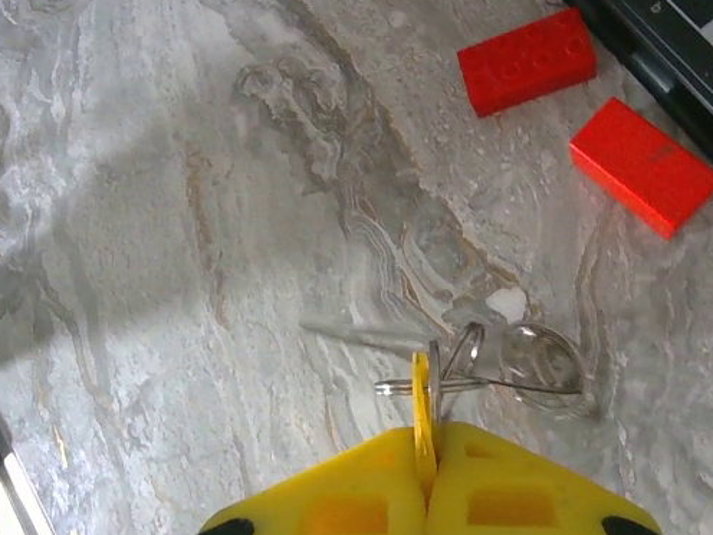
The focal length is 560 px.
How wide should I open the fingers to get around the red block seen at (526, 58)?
Probably around 0.035m.
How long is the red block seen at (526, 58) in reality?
I'd guess 0.063m.
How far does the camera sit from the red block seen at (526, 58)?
Around 0.274m.
